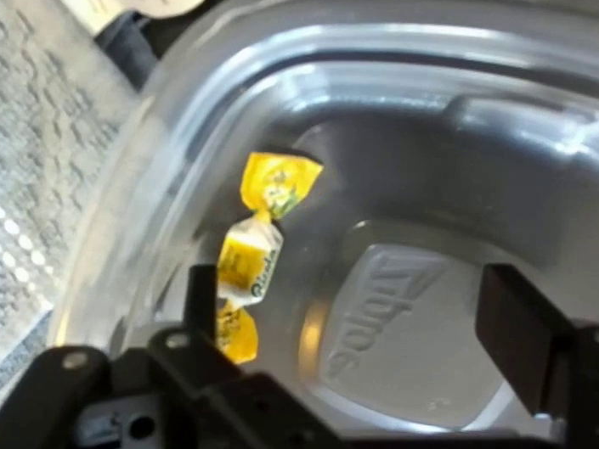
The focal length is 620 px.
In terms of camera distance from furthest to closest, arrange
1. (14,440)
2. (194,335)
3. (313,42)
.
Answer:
1. (313,42)
2. (194,335)
3. (14,440)

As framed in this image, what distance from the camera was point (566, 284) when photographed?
0.167 meters

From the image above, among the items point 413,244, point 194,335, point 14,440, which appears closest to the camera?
point 14,440

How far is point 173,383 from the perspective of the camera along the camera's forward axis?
106 mm

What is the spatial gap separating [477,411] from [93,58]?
0.138 metres

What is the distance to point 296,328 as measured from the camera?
0.563 ft

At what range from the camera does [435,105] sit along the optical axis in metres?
0.149

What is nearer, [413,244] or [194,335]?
[194,335]

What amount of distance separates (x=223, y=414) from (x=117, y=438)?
0.032m

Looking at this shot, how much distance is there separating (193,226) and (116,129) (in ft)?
0.101

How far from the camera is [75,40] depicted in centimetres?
14.1

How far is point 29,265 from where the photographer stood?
16.6 cm

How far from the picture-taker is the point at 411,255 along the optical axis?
16.6 centimetres

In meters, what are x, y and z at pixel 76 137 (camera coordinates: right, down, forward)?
(-0.054, -0.021, 0.148)

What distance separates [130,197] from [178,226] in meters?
0.014

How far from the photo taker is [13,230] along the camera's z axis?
0.164 m

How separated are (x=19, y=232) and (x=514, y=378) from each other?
0.131 m

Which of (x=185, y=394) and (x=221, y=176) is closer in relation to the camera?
(x=185, y=394)

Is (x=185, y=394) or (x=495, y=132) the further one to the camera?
(x=495, y=132)

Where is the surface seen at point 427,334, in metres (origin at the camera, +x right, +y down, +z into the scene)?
(0.034, 0.030, 0.172)

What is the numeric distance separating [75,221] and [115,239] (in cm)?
1.3

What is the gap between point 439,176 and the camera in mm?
159

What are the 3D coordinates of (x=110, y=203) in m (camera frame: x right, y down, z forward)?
(-0.047, -0.005, 0.151)
